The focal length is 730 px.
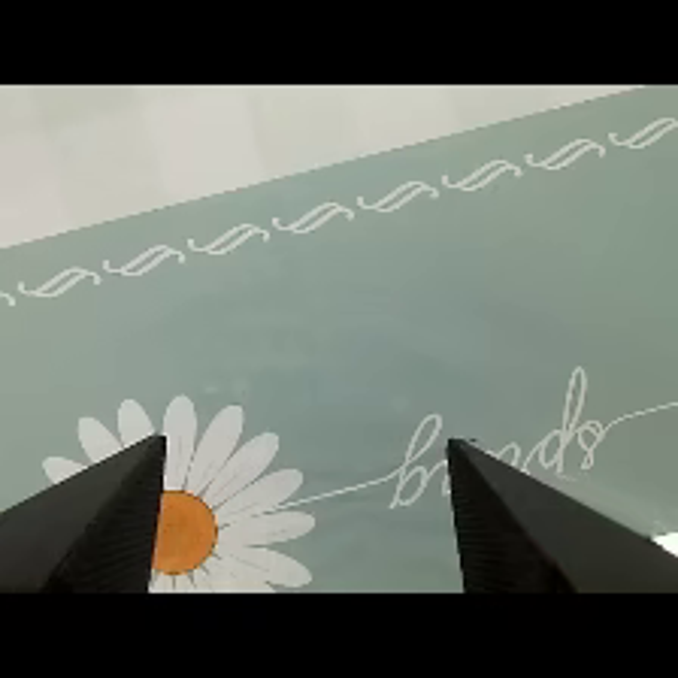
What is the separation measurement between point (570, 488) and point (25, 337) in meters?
0.240

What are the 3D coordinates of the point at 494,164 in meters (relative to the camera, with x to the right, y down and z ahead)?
(0.072, -0.075, 0.294)

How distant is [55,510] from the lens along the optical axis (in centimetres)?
9.2

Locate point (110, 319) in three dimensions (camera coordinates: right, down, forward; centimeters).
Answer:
(-8.3, -1.3, 29.4)

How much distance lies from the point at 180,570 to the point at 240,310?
0.116 metres

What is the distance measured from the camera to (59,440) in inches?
11.84

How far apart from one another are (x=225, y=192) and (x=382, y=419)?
0.114 meters

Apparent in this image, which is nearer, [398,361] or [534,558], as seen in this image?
[534,558]

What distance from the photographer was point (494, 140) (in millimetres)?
293

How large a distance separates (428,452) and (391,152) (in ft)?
0.415

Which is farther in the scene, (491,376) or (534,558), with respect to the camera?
(491,376)

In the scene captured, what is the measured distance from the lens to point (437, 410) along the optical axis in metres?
0.310

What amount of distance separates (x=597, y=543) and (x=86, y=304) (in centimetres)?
24.7

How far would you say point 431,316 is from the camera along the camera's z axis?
30.3 centimetres

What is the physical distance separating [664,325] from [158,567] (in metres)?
0.240

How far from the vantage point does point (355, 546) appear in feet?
1.041

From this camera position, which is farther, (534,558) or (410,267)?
(410,267)

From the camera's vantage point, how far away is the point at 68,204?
285mm

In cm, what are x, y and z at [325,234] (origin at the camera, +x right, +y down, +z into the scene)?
(0.4, -4.7, 29.4)

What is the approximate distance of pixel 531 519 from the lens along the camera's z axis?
8.9 cm

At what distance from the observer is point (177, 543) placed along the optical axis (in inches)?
12.23
